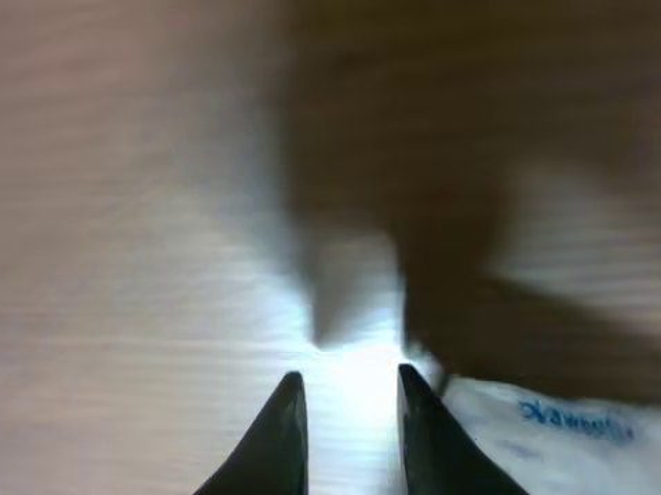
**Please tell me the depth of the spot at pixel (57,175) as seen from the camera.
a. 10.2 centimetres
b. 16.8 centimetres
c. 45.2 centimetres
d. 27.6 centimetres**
a

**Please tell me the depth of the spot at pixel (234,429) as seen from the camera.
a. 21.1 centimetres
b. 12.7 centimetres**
b

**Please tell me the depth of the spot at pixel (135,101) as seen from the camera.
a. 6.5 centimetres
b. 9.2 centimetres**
b

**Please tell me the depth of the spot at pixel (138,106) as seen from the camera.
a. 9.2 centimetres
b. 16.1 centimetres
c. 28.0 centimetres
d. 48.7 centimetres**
a

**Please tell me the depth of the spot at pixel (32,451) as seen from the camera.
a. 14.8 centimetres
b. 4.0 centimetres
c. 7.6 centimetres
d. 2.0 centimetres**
a

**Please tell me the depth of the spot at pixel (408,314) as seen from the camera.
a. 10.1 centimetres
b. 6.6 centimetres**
a

